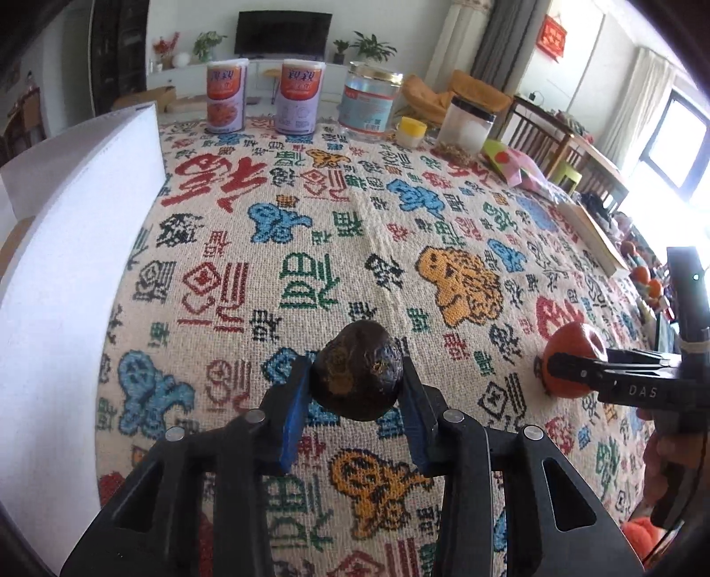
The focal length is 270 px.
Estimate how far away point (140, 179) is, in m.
0.182
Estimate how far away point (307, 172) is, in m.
0.299
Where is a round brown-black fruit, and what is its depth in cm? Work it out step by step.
Position in the image: (356, 377)
Edge pixels: (328, 343), (391, 406)
Span in pixels = √((391 - 328)² + (406 - 343)²) = 89 px
Actual span ≈ 3.7 cm
Depth = focal length × actual span / span in pixels = 270 × 3.7 / 89 = 11.2 cm
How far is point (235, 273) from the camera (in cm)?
19.5
